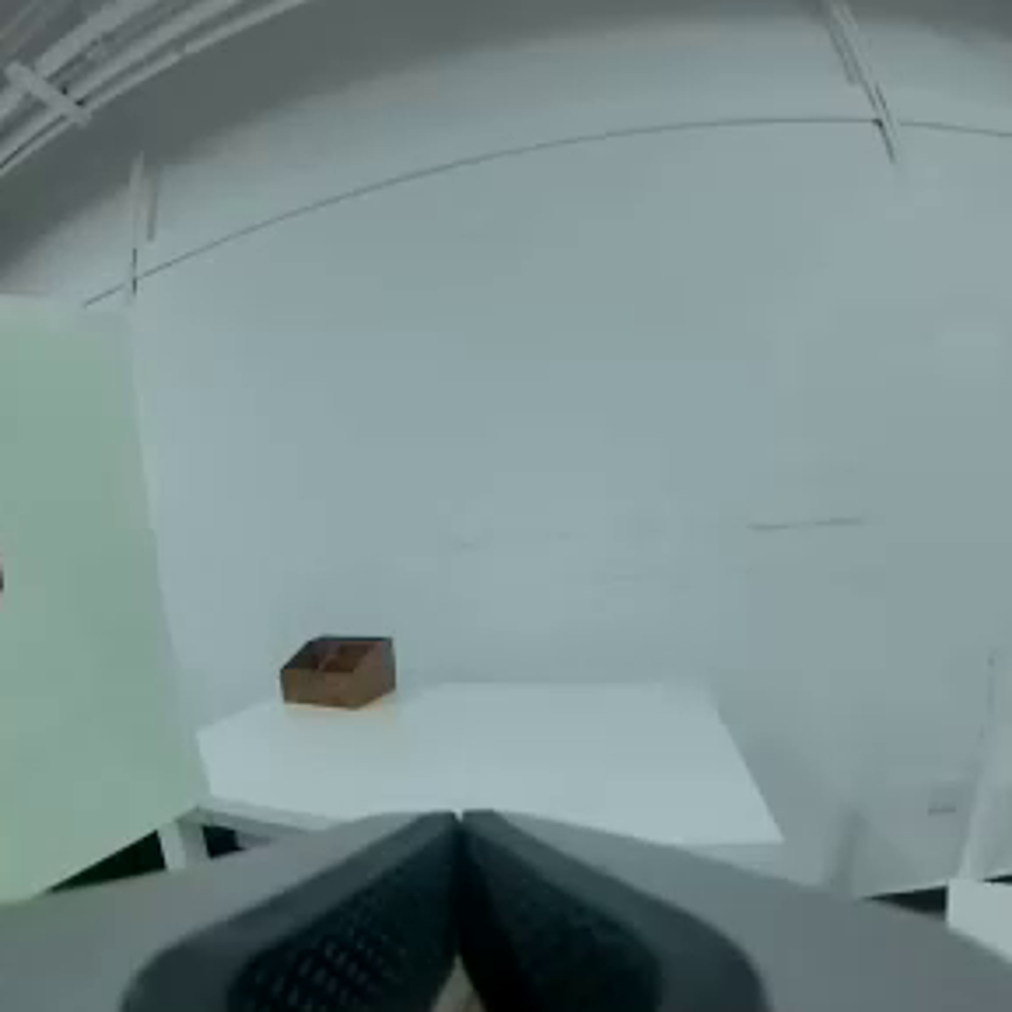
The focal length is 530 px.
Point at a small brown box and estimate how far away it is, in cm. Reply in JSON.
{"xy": [337, 674], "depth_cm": 107.3}
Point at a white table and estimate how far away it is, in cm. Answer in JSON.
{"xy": [491, 758], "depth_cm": 74.4}
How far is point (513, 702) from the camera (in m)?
1.01
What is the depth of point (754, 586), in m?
1.13
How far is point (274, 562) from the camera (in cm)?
154.4
